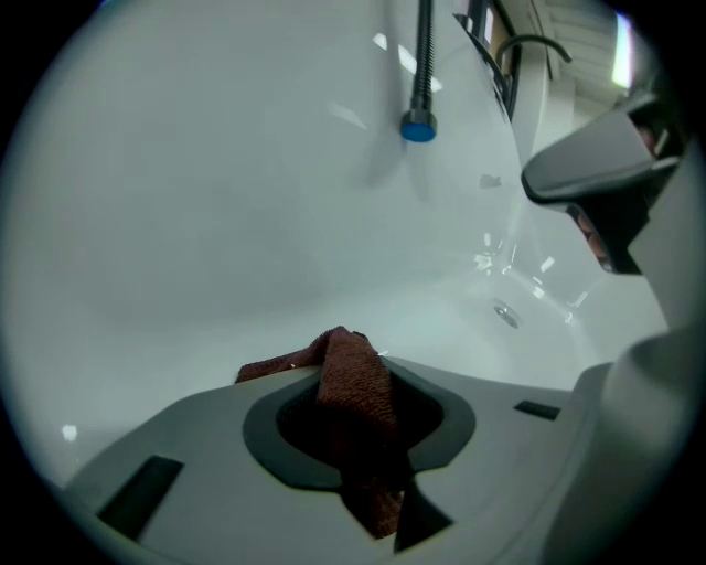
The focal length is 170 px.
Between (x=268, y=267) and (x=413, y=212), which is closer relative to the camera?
(x=268, y=267)

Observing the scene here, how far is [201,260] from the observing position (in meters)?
0.07

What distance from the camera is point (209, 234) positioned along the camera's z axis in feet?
0.21

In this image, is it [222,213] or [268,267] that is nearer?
[222,213]

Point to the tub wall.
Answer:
(199, 221)

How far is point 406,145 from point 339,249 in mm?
94

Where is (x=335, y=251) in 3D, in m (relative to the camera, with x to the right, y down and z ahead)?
(-0.013, -0.020, 0.105)

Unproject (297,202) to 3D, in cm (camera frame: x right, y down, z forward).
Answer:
(-3.1, -4.2, 8.1)

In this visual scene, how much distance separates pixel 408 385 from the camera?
0.235 ft

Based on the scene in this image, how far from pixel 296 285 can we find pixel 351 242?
0.147ft

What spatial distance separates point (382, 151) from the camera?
94 millimetres

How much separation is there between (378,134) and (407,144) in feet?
0.09

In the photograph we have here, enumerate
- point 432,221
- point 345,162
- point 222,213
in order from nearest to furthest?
point 222,213
point 345,162
point 432,221

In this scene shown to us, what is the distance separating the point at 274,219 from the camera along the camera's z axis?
78 millimetres

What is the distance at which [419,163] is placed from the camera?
114 mm

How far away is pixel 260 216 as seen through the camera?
7.5 cm

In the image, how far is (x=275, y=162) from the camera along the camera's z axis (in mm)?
66

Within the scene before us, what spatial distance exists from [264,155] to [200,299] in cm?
8.3
